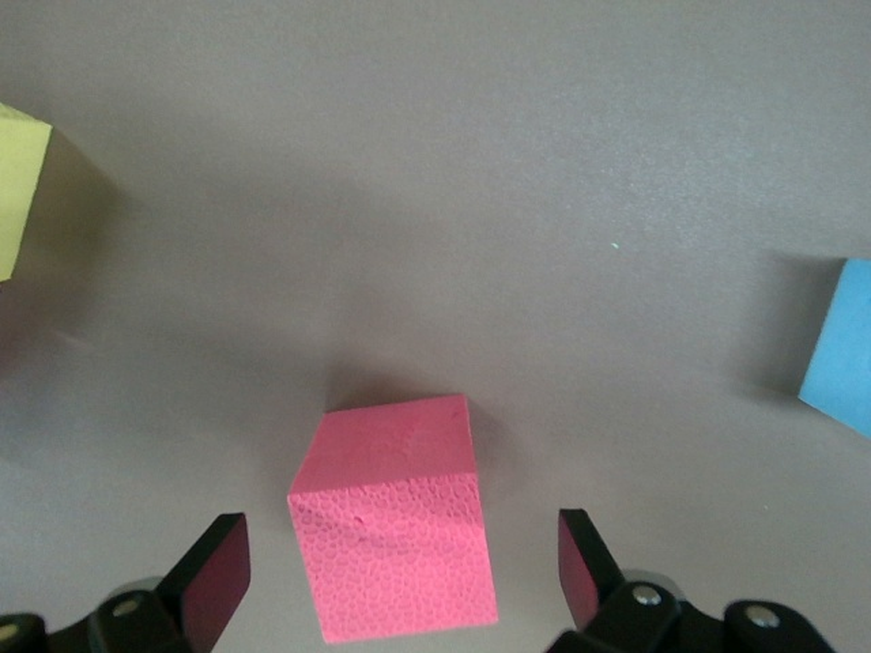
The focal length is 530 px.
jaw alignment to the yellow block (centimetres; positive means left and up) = (13.0, 12.3)
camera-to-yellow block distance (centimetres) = 17.8
